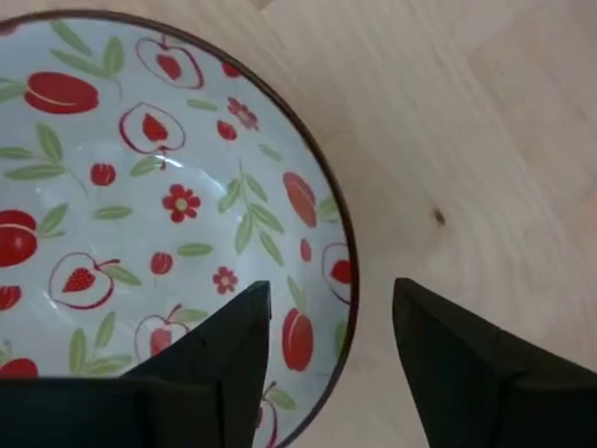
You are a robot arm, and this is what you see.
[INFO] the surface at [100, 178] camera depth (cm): 13.0
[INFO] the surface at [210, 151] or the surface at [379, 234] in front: surface at [210, 151]
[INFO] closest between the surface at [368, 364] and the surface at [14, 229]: surface at [14, 229]
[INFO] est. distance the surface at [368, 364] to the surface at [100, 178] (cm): 11.9
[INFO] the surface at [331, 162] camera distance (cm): 14.1
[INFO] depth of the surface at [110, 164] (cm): 12.8
